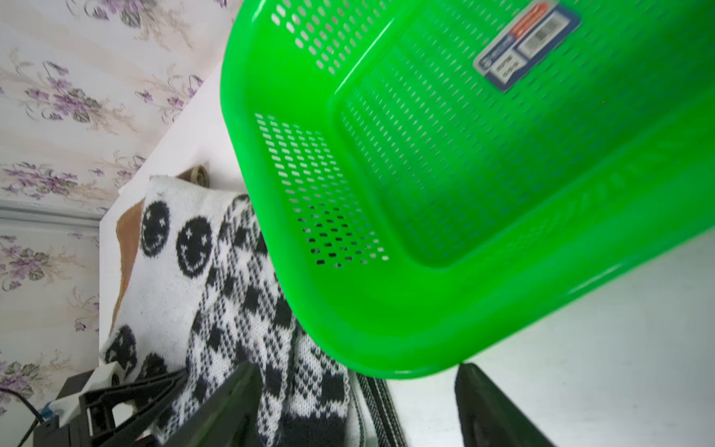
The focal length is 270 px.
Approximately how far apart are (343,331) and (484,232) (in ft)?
0.375

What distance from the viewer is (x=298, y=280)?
0.150 metres

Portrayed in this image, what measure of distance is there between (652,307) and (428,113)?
171 mm

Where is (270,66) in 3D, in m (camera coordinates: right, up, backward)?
(-0.073, 0.122, -0.224)

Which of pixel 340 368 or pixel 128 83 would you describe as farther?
pixel 128 83

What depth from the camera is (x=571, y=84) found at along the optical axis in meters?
0.170

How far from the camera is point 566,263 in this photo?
0.096m

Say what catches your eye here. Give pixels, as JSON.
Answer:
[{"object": "green mesh basket", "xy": [381, 342]}]

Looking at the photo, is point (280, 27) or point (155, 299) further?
point (155, 299)

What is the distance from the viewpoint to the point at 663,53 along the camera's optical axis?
150 mm

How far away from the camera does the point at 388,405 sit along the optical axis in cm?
20.1

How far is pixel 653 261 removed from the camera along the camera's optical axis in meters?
0.143

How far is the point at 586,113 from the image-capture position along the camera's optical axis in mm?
165

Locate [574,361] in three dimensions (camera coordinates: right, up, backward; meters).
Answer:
(0.121, -0.072, -0.153)

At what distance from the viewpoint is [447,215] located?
7.85 inches

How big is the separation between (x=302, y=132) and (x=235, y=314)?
156mm

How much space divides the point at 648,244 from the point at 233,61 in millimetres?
258

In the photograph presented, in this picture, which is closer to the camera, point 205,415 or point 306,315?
point 205,415
